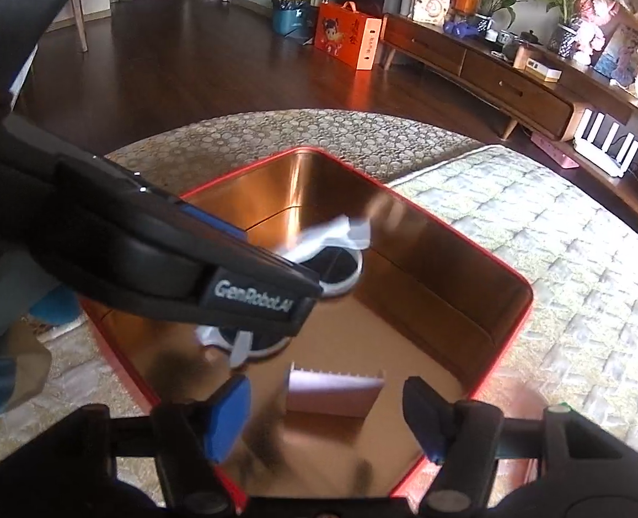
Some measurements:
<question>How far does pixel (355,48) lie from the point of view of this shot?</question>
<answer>79.5 in.</answer>
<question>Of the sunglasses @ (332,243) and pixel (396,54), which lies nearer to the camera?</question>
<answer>The sunglasses @ (332,243).</answer>
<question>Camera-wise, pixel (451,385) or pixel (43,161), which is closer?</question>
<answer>Pixel (43,161).</answer>
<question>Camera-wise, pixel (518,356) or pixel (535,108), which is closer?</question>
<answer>Pixel (518,356).</answer>
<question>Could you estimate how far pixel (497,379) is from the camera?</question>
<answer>9.1 in.</answer>
